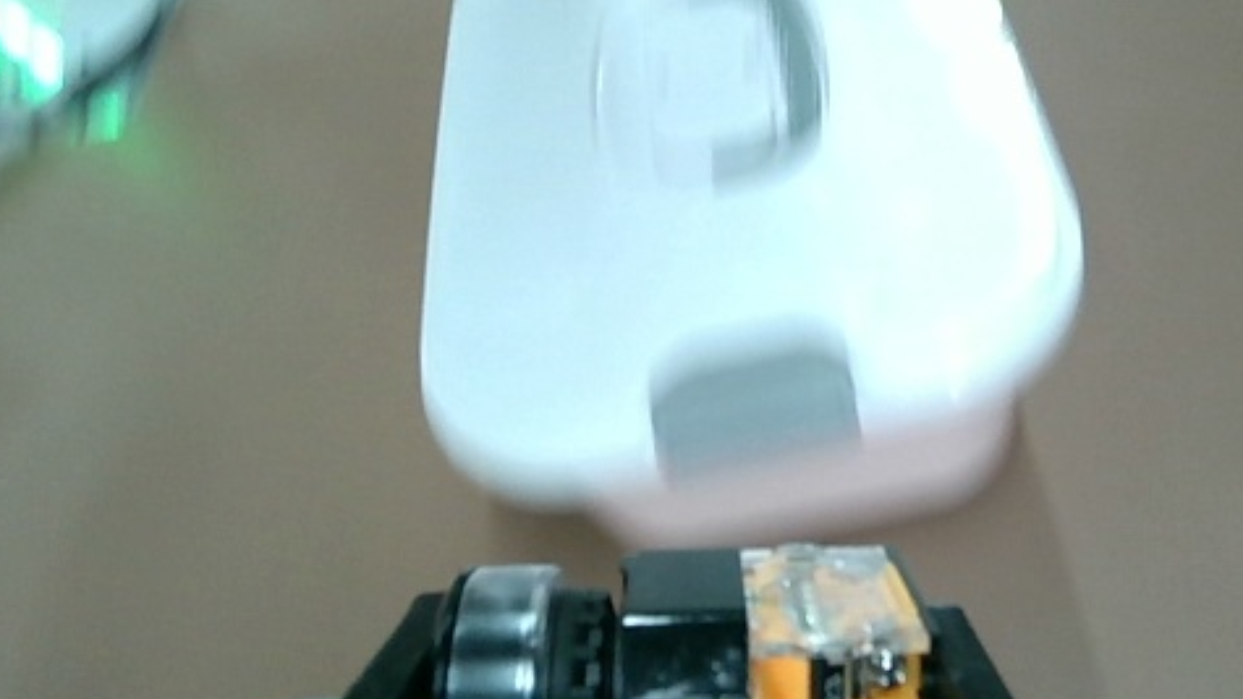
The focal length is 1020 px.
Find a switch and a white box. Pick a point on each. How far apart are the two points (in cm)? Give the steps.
Switch: at (778, 692), depth: about 13.0 cm
White box: at (734, 218), depth: about 37.6 cm
Gap in the image plane: about 7.6 cm
Depth gap = 37.6 - 13.0 = 24.6 cm
Total distance = sqrt(gap in the image plane^2 + depth gap^2) = sqrt(7.6^2 + 24.6^2) = 25.7 cm
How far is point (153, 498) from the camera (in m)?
0.544
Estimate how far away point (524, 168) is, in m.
0.411
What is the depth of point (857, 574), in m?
0.152
